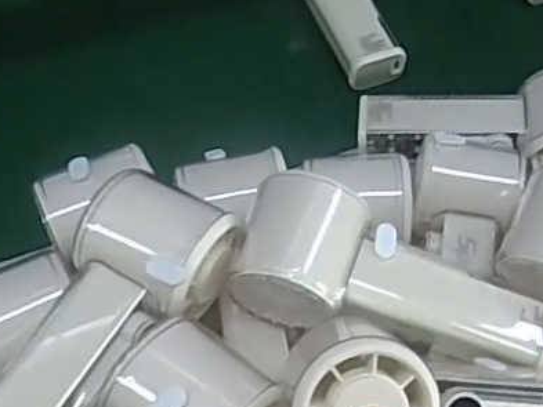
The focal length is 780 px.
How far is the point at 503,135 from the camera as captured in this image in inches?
18.11

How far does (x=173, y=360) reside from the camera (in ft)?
1.046

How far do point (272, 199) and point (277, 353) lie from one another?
0.077 metres

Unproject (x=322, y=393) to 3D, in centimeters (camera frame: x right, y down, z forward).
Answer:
(2.0, 7.5, 30.2)

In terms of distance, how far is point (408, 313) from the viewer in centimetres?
35.6

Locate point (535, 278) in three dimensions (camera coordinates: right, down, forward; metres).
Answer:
(0.128, 0.036, 0.368)

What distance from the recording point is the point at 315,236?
348 millimetres

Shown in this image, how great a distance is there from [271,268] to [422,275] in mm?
72

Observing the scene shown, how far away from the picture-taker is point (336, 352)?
0.983 ft

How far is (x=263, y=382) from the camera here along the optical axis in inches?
13.08

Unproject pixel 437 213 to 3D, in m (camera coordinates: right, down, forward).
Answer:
(0.090, 0.005, 0.418)

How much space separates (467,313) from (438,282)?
0.067ft

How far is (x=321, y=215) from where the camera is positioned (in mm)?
354

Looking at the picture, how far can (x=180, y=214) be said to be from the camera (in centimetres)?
37.0

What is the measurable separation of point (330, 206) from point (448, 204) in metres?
0.092

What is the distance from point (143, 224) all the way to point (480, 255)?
17.2 centimetres

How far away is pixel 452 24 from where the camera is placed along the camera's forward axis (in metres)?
0.688

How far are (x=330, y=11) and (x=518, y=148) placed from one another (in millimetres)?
166
